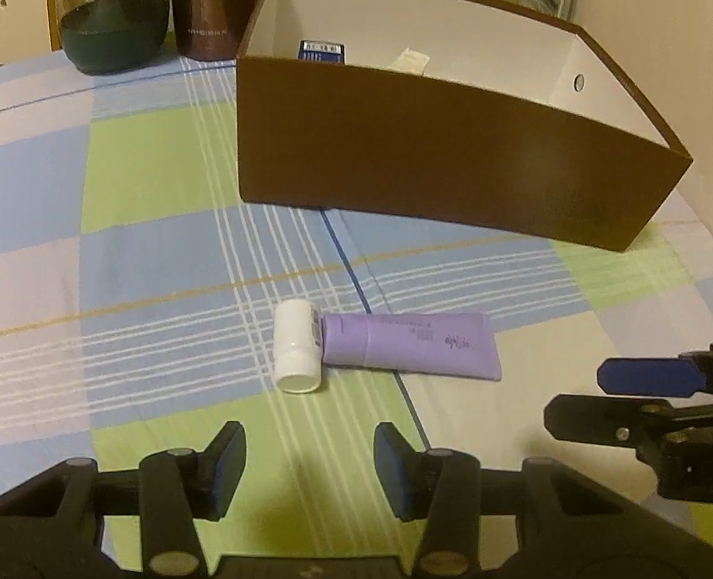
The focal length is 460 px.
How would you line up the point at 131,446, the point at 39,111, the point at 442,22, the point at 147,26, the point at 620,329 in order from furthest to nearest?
the point at 442,22 → the point at 147,26 → the point at 39,111 → the point at 620,329 → the point at 131,446

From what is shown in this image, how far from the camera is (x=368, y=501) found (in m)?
0.221

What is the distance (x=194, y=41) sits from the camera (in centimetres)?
43.2

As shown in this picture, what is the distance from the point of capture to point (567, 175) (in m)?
0.306

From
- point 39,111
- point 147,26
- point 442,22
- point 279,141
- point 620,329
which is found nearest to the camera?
point 279,141

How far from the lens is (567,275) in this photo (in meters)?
0.345

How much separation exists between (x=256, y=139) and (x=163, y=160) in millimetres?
110

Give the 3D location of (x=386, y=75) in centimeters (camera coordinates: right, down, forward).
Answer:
(1.9, -12.3, 24.7)

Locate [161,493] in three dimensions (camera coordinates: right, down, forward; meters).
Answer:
(-0.037, 0.039, 0.076)

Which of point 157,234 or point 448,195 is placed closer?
point 157,234

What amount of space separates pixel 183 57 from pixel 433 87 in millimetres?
341

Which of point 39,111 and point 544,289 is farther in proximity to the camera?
point 39,111

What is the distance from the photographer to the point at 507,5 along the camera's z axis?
0.413 m

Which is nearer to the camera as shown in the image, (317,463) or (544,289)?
(317,463)

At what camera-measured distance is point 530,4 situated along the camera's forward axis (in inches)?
20.96

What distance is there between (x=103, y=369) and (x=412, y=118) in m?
0.236

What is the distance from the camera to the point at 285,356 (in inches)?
9.43

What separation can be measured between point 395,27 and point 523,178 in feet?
0.825

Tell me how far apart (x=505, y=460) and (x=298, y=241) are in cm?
19.6

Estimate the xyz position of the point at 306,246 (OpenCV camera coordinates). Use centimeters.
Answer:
(-3.4, -2.9, 31.6)

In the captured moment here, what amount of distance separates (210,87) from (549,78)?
38.7 cm

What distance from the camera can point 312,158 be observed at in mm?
297

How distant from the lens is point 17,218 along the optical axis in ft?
0.922
